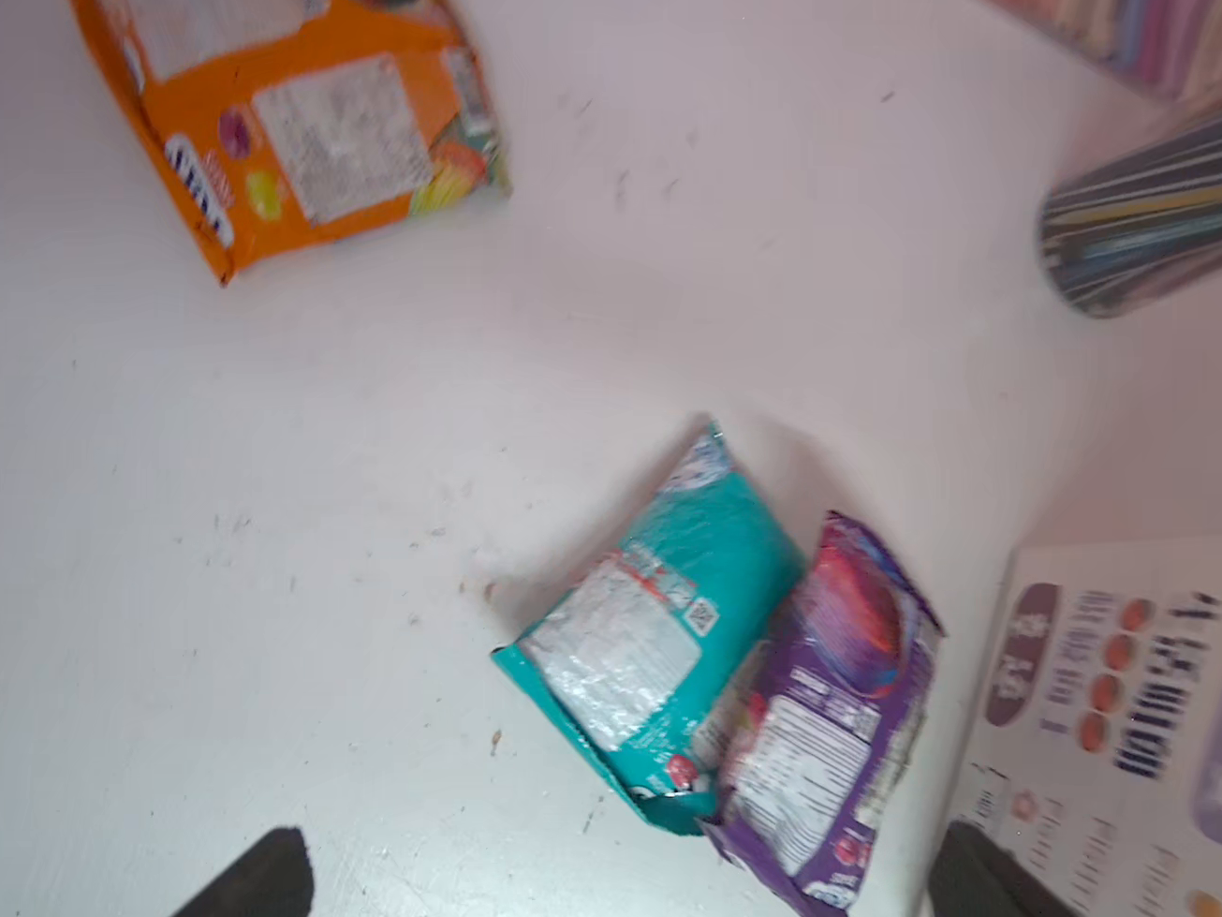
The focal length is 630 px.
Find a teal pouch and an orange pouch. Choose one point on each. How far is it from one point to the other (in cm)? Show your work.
Teal pouch: pixel (625, 664), depth ≈ 26.4 cm
Orange pouch: pixel (294, 79), depth ≈ 25.8 cm
Difference across the image ≈ 26.4 cm
Depth difference = 26.4 − 25.8 = 0.6 cm
Distance = √(difference across the image² + depth difference²) = √(26.4² + 0.6²) = 26.4 cm
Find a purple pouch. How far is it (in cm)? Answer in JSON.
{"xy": [824, 738], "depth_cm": 25.4}
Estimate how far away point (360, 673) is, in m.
0.278
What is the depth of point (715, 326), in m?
0.328
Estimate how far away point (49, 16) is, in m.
0.273
